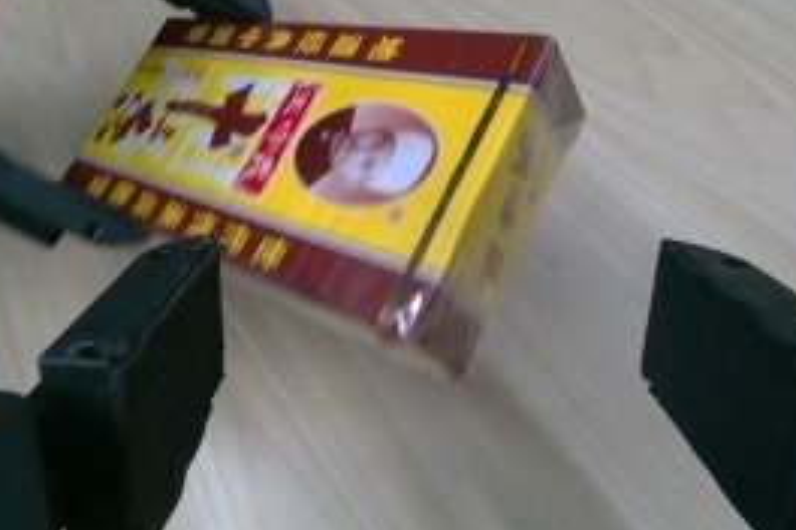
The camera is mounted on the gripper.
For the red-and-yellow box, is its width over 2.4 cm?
yes

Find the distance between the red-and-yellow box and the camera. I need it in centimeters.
12.4

